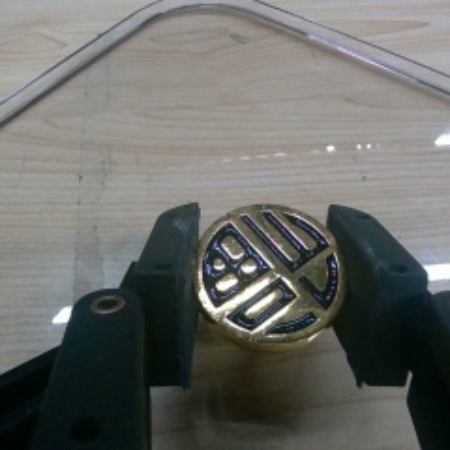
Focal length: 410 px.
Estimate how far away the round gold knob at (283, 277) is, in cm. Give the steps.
Physical span ≈ 2.7 cm
Edges: (197, 277), (345, 277)
Span in the image = 345 − 197 = 148 px
Distance = focal length × physical span / span in the image = 410 × 2.7 / 148 = 7.5 cm
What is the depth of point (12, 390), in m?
0.063
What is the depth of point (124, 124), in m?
0.157
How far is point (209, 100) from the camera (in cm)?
16.5
